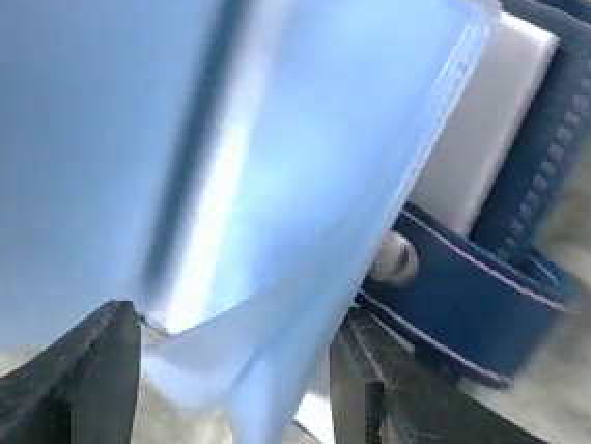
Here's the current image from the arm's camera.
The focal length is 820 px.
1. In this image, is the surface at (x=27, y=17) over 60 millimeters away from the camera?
yep
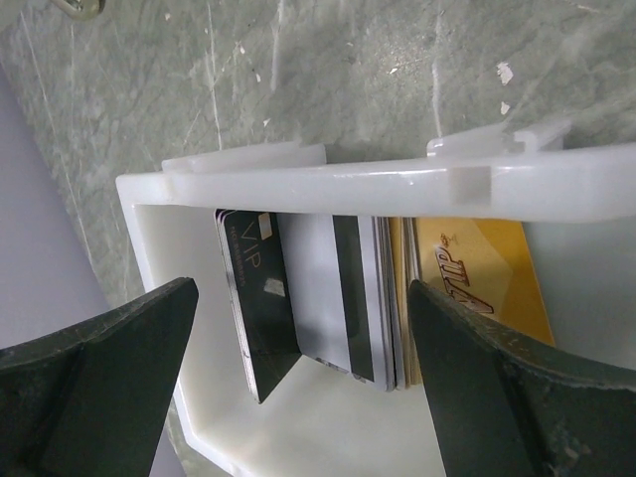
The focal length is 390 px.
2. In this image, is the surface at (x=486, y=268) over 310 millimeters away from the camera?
nope
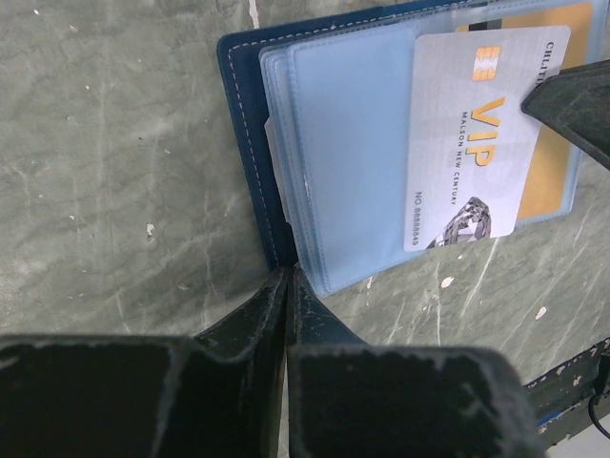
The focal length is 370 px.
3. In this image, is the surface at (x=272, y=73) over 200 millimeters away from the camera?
nope
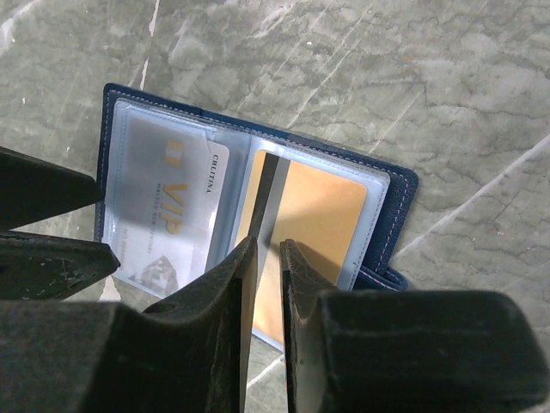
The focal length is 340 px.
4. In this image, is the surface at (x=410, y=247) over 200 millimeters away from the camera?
nope
